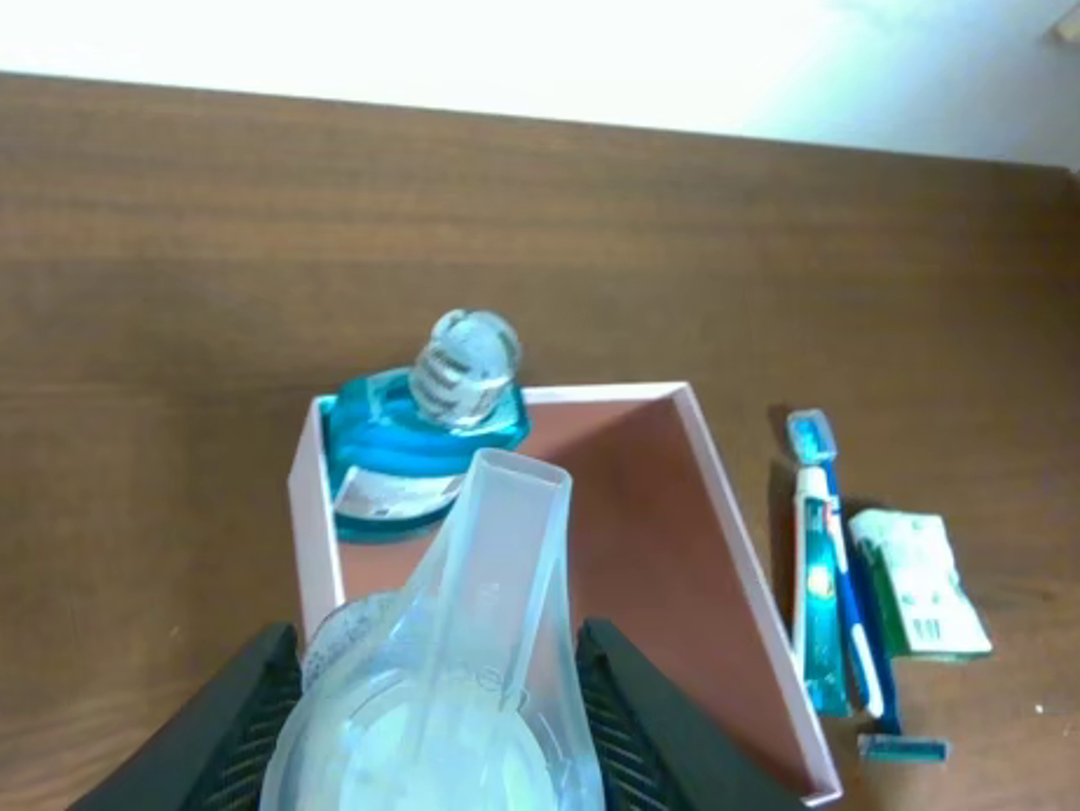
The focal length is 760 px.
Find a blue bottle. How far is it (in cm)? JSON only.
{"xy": [413, 416], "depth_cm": 27.8}
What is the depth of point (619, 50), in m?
0.564
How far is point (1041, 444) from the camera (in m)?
0.589
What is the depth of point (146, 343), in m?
0.416
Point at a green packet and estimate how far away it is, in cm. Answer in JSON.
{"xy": [928, 619], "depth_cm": 43.1}
